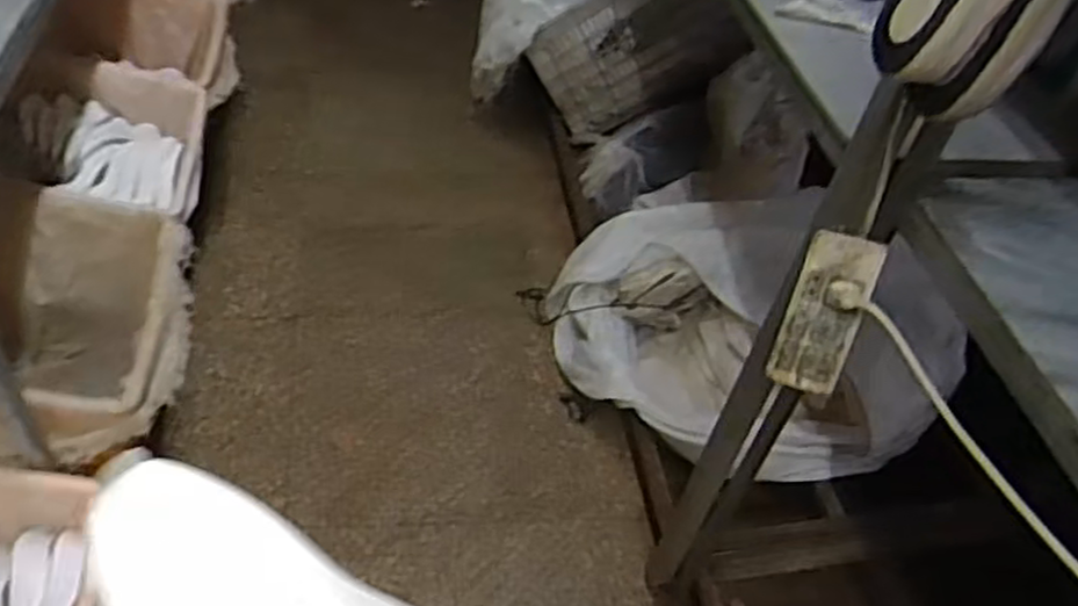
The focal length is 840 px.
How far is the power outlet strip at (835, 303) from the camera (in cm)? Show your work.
Endpoints: (854, 236), (798, 391)
Physical size ≈ 18.5 cm
Apparent size = √((854 − 798)² + (391 − 236)²) = 165 px
Distance = focal length × physical size / apparent size = 840 × 18.5 / 165 = 94.2 cm
